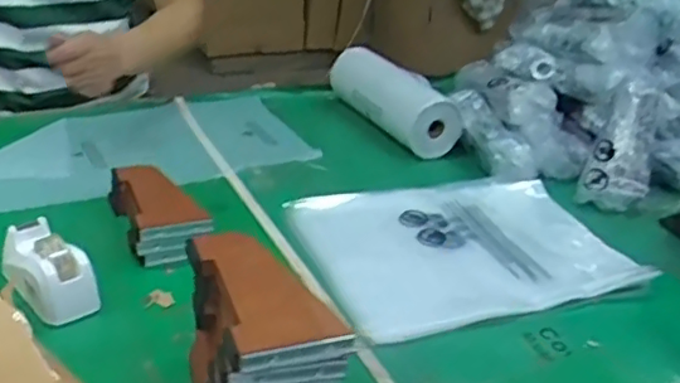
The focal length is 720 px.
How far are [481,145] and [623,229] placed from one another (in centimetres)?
22.4

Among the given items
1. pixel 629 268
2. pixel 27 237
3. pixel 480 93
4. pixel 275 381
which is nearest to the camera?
pixel 275 381

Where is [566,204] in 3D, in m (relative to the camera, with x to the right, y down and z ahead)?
(0.313, 0.018, 1.003)

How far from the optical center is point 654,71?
1.045 m

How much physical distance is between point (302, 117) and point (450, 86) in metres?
0.252

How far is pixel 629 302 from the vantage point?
75.9 cm

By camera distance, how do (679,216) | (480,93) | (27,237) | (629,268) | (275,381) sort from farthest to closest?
(480,93) > (679,216) > (629,268) > (27,237) > (275,381)

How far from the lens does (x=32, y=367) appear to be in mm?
577

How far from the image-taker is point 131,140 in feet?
3.520

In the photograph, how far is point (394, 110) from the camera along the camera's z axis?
1110 millimetres

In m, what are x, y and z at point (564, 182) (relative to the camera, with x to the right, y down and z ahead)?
(0.316, -0.013, 1.018)

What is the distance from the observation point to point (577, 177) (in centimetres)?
100.5

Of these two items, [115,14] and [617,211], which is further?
[115,14]

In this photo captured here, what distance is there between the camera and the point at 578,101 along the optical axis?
42.26 inches

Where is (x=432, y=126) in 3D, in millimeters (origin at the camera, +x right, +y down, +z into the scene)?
(140, -98, 1095)

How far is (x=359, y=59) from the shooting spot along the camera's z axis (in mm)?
1196

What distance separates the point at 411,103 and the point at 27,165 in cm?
54.5

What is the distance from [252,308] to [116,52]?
61.6 centimetres

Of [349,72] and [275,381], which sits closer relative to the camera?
[275,381]

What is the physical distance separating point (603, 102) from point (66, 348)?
76.0cm

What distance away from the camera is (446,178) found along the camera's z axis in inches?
42.09

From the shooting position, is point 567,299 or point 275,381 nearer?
point 275,381

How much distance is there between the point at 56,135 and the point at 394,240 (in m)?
0.523
